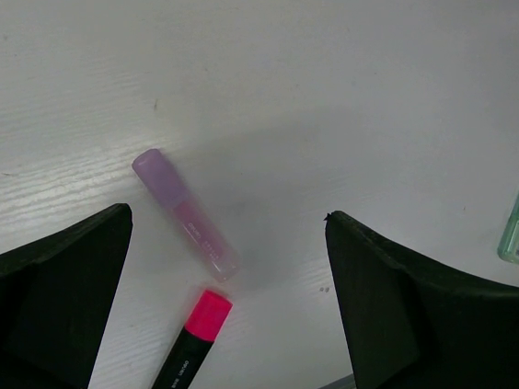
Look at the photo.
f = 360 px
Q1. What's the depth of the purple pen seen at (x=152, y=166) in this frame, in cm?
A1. 26.7

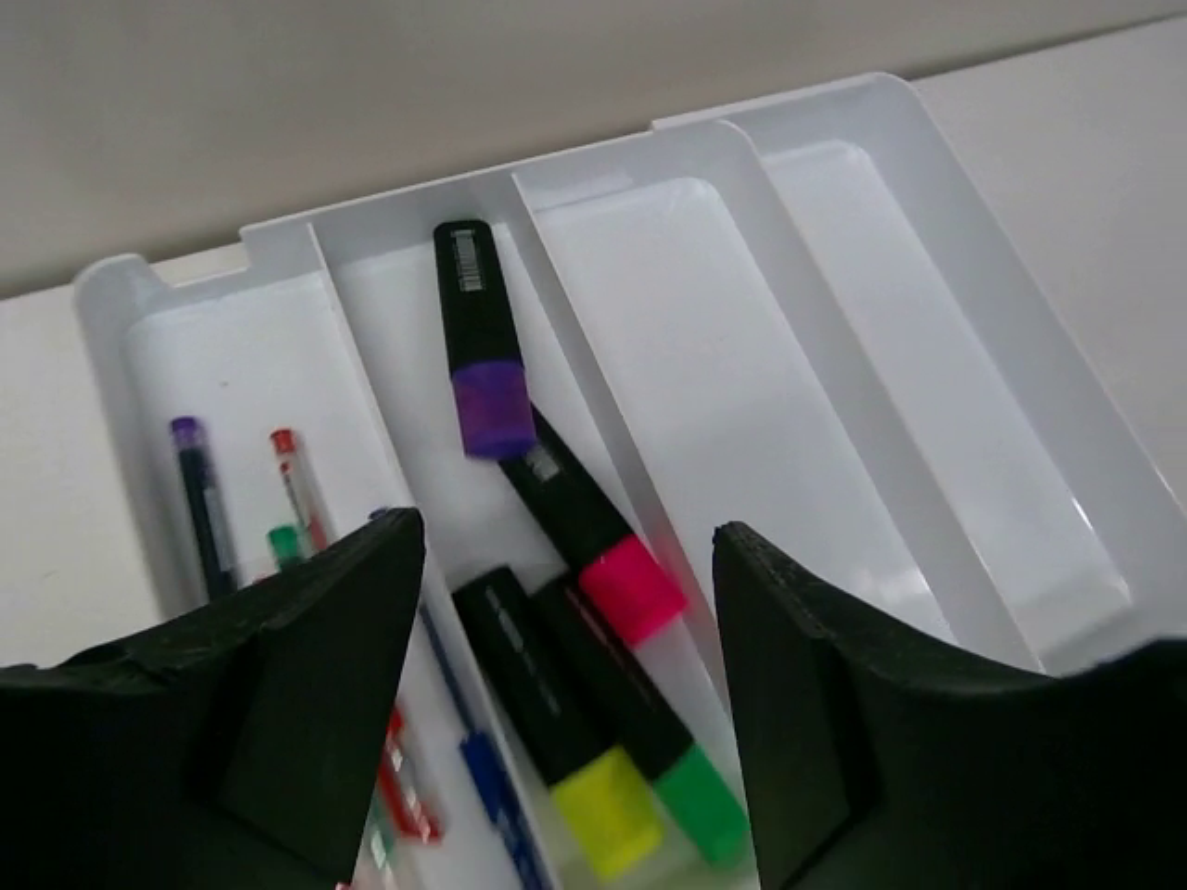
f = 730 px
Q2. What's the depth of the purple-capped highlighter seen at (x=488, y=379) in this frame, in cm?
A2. 26.1

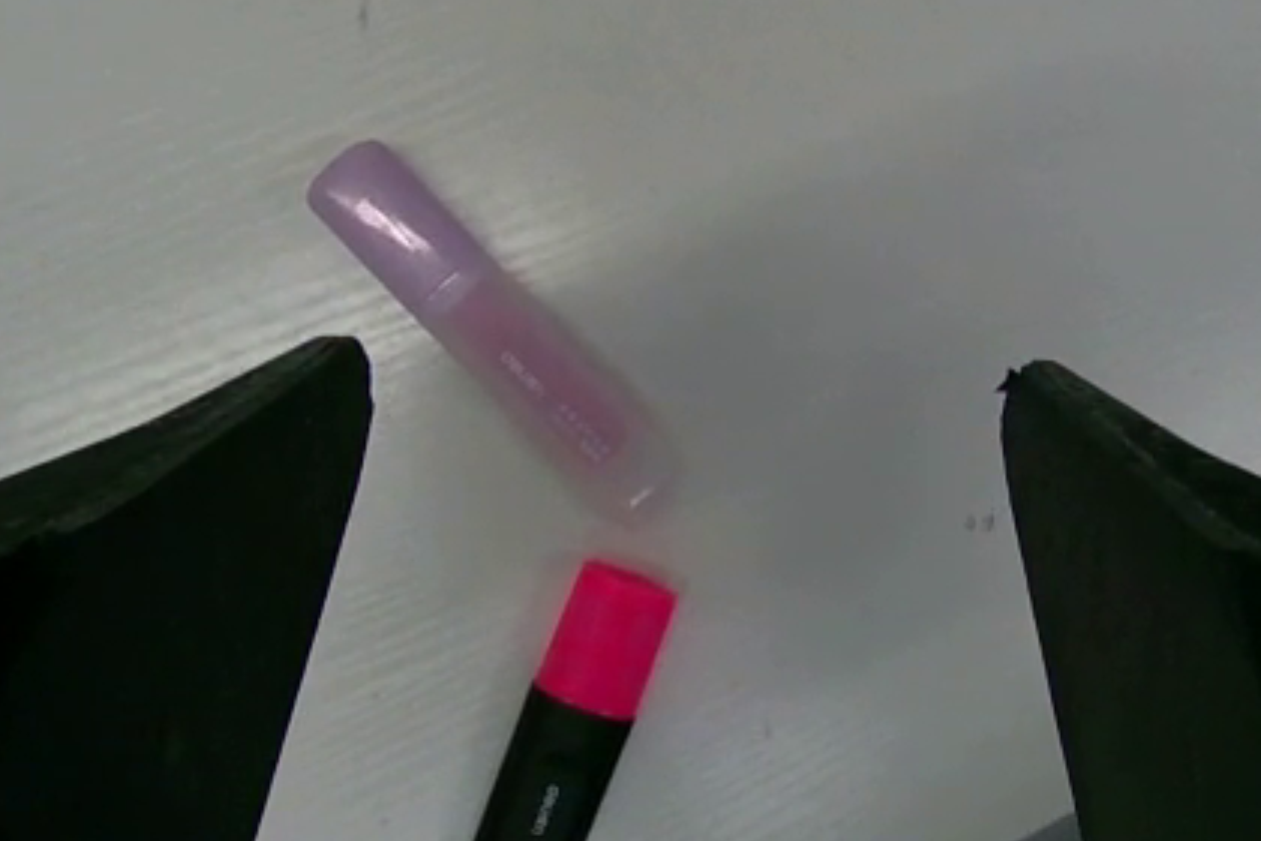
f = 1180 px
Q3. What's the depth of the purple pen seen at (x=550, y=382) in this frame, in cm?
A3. 29.2

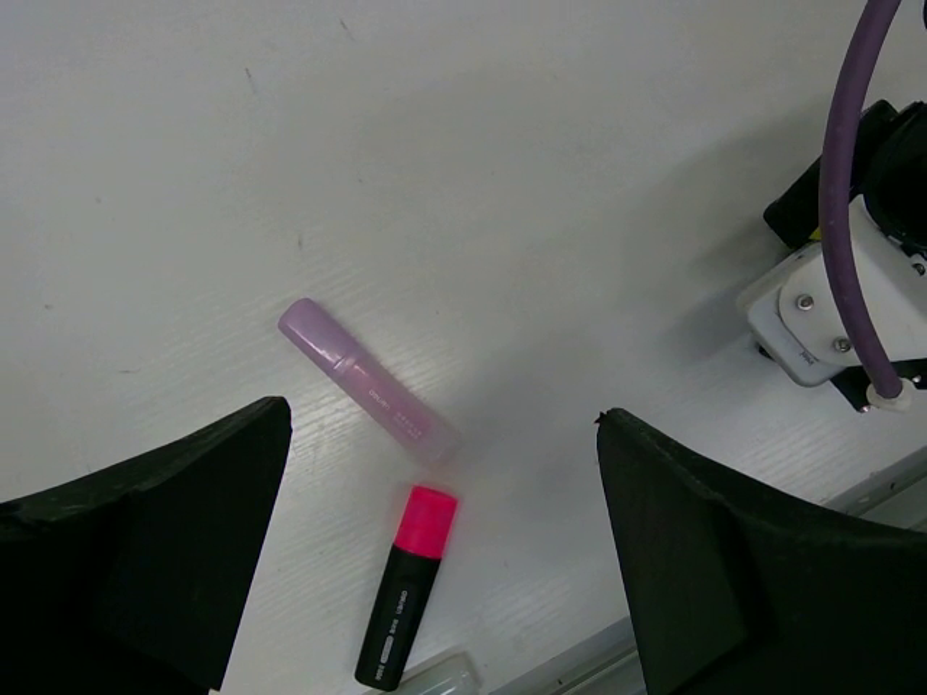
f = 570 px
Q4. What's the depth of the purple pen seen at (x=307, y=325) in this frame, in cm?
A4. 30.2

